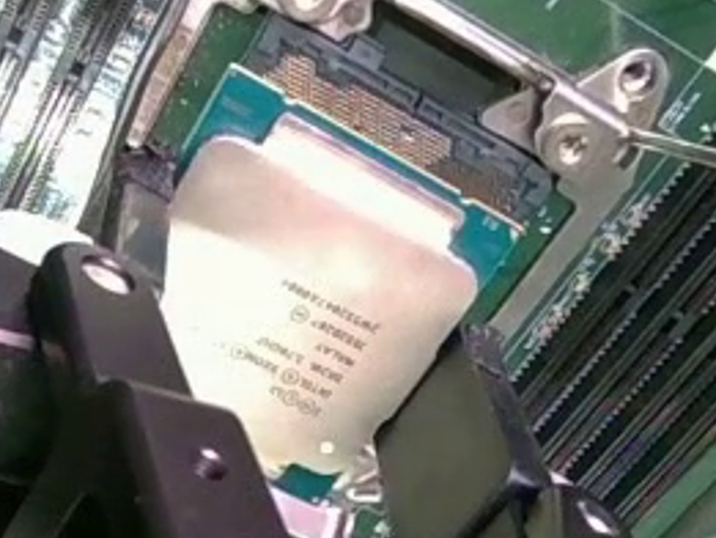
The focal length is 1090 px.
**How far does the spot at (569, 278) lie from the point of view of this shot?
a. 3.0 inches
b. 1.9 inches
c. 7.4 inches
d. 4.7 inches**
c

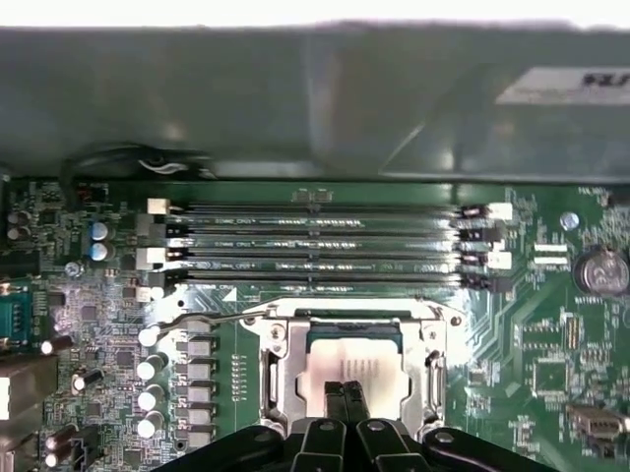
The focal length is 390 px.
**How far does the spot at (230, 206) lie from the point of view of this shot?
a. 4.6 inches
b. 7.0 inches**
b

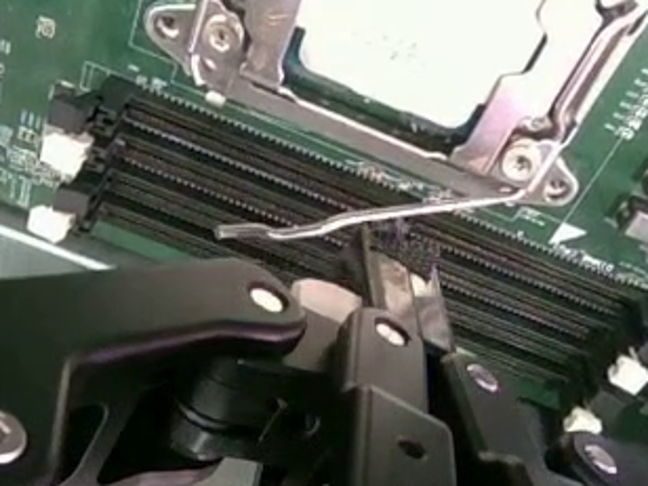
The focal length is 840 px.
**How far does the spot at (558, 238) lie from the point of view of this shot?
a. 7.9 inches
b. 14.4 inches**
a

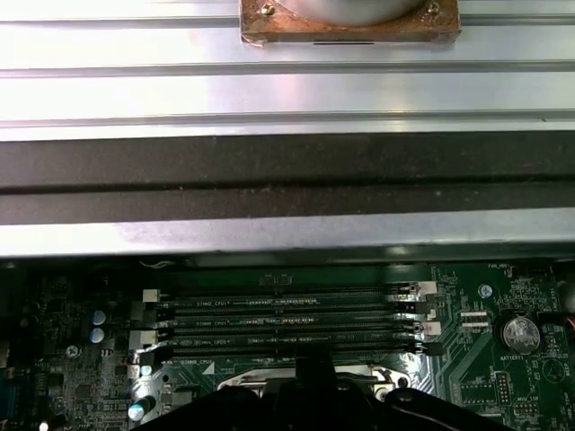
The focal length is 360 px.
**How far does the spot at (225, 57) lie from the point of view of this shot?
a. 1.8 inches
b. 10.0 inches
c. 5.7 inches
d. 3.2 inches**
b

